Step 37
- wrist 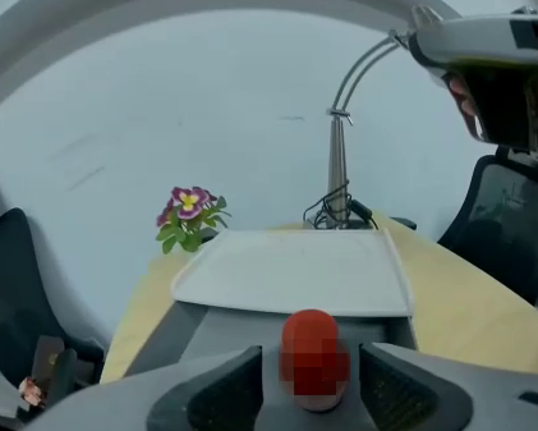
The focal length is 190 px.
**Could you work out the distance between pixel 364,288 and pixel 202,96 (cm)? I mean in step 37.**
60.1 cm

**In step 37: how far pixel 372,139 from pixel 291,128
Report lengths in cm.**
31.3 cm

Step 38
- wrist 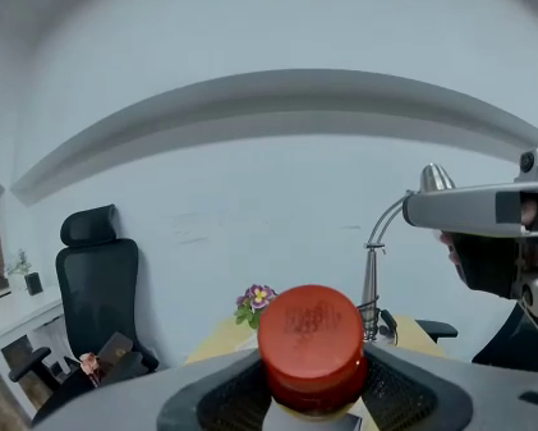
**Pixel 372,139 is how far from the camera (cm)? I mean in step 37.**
64.6 cm

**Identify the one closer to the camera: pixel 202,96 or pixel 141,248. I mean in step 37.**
pixel 202,96

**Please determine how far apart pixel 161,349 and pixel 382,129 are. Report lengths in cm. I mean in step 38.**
147.4 cm

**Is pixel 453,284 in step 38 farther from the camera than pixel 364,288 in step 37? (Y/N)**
Y

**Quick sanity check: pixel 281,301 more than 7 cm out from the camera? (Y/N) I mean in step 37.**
Y

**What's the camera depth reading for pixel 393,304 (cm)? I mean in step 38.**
62.5 cm

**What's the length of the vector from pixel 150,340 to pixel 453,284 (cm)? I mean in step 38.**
154.2 cm

